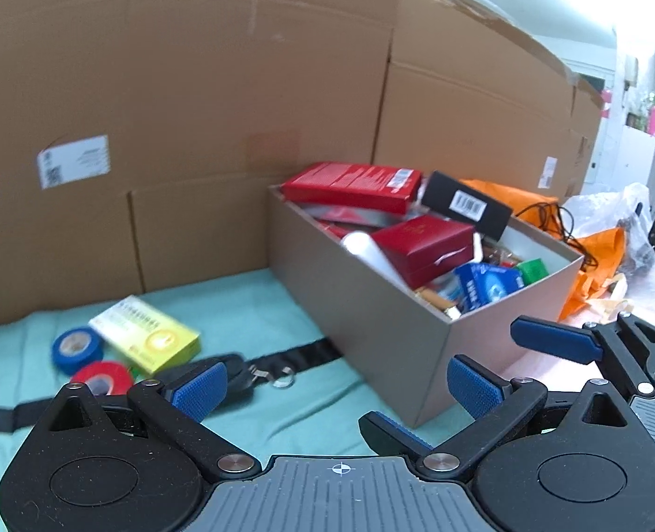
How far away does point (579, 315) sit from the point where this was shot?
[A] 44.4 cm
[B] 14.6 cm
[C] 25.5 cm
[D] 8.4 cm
[A] 44.4 cm
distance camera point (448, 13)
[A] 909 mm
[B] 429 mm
[B] 429 mm
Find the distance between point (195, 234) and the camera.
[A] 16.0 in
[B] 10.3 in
[A] 16.0 in
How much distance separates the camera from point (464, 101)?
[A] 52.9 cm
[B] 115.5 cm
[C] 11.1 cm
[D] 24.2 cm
[A] 52.9 cm
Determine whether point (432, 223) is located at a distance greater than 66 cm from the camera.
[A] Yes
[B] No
[B] No
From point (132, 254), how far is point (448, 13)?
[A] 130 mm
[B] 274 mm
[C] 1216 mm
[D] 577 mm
[D] 577 mm
